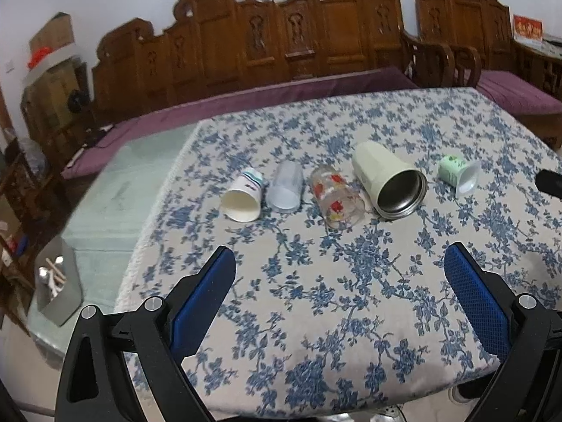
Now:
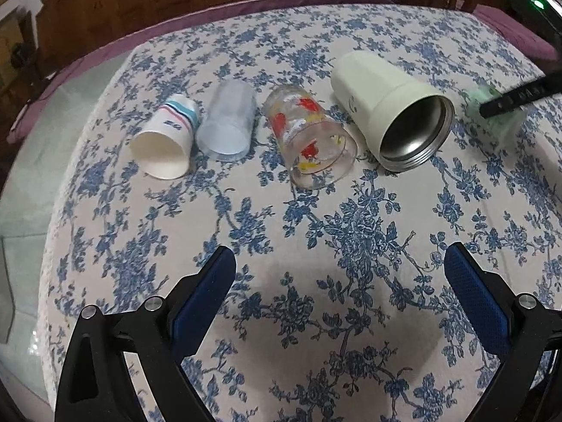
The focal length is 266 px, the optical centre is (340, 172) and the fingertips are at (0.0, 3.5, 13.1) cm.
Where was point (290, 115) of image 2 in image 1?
[325, 185]
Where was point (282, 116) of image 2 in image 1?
[320, 185]
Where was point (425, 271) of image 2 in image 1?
[405, 276]
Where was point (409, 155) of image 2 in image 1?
[400, 209]
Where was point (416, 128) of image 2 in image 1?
[403, 192]
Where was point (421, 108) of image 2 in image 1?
[405, 179]
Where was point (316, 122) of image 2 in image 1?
[341, 189]
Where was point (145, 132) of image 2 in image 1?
[233, 190]
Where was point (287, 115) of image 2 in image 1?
[323, 185]
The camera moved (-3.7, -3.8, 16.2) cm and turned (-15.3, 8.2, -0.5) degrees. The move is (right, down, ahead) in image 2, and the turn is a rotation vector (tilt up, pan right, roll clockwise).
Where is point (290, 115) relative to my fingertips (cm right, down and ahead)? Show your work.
In image 1: (325, 185)
Lens distortion: small
With the camera's turn undone = (325, 185) rotated by (15.3, -8.2, 0.5) degrees = (285, 112)
Parallax in x = 285 - 290 = -5 px, too small to triangulate
Estimated depth ≈ 23.7 cm
Right of the camera ≈ -4.6 cm
Down from the camera ≈ -5.2 cm
From the fingertips = (right, down, depth) - fingertips = (-4.6, -5.2, 23.7) - (0.0, 3.5, 13.1) = (-4.6, -8.7, 10.6) cm
Between the fingers? no
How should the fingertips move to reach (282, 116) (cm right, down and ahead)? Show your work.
In image 1: (320, 185)
Lens distortion: small
With the camera's turn undone = (320, 185) rotated by (15.3, -8.2, 0.5) degrees = (280, 112)
Parallax in y = 112 - 116 = -4 px, too small to triangulate
Estimated depth ≈ 24.4 cm
Right of the camera ≈ -5.5 cm
Down from the camera ≈ -5.3 cm
From the fingertips = (right, down, depth) - fingertips = (-5.5, -5.3, 24.4) - (0.0, 3.5, 13.1) = (-5.5, -8.8, 11.3) cm
Between the fingers? no
